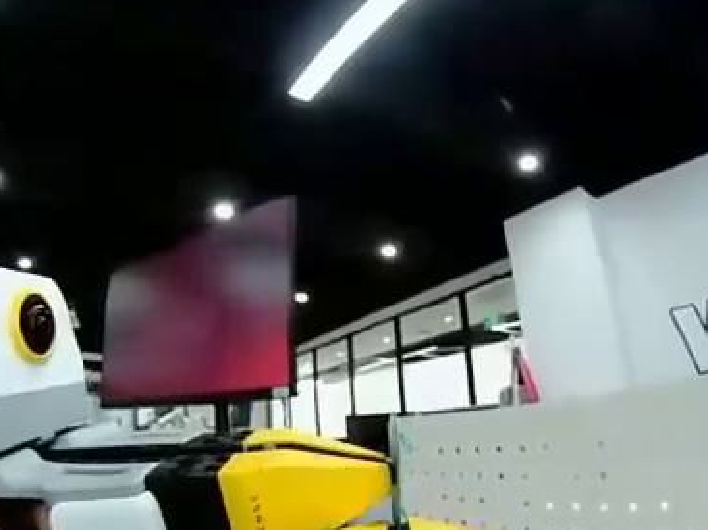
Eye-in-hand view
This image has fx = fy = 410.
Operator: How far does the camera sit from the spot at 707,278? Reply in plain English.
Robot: The range from the camera to the spot at 707,278 is 1812 mm.
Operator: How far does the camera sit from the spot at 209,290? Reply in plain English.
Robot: The range from the camera to the spot at 209,290 is 749 mm.
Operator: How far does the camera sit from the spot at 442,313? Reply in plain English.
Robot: The range from the camera to the spot at 442,313 is 4414 mm.
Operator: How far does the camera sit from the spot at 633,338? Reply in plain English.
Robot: The range from the camera to the spot at 633,338 is 2175 mm.
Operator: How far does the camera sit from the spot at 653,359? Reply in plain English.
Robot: The range from the camera to the spot at 653,359 is 2024 mm.
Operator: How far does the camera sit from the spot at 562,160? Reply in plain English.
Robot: The range from the camera to the spot at 562,160 is 2946 mm.
